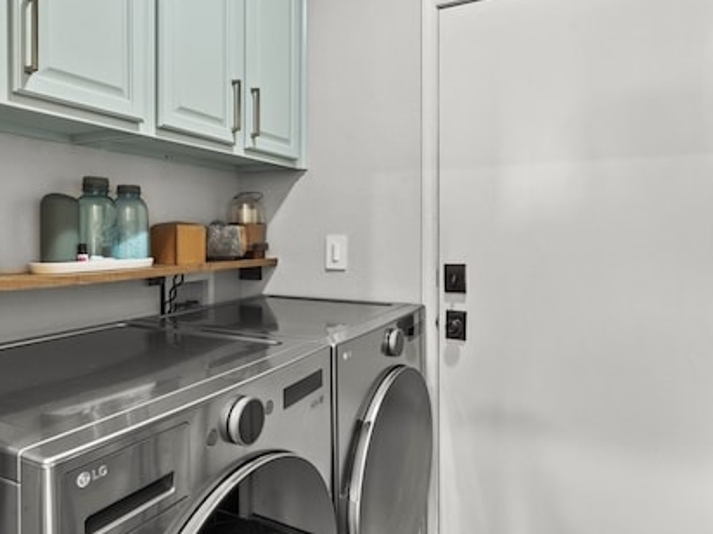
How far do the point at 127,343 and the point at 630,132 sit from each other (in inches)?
59.8

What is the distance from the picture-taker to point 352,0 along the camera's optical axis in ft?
6.41

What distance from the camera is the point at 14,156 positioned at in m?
1.30

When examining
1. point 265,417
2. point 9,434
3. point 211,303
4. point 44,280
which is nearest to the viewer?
point 9,434

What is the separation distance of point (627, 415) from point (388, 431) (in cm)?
73

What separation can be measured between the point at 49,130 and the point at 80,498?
106 cm

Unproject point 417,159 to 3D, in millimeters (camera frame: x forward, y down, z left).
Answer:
(1877, -379, -213)

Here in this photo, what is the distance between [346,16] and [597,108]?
3.12 feet

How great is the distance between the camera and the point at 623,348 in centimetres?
163

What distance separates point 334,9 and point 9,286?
4.92 ft

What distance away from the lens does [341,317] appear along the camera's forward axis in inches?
64.4

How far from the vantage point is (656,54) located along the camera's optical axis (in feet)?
5.09

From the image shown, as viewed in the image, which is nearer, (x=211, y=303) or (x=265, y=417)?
(x=265, y=417)

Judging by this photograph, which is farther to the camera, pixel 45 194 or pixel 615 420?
pixel 615 420

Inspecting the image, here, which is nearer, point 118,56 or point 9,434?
point 9,434

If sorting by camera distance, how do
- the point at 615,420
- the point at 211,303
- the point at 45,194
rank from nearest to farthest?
the point at 45,194 < the point at 615,420 < the point at 211,303

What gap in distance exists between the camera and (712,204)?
151 cm

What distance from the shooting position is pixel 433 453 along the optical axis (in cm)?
187

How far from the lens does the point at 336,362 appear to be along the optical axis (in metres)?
1.25

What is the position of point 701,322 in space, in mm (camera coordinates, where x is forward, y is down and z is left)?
(1537, 151, -952)

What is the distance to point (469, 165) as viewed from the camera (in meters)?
1.81

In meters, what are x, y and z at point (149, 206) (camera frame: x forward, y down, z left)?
(1.70, -0.20, 0.68)

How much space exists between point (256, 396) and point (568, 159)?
123cm
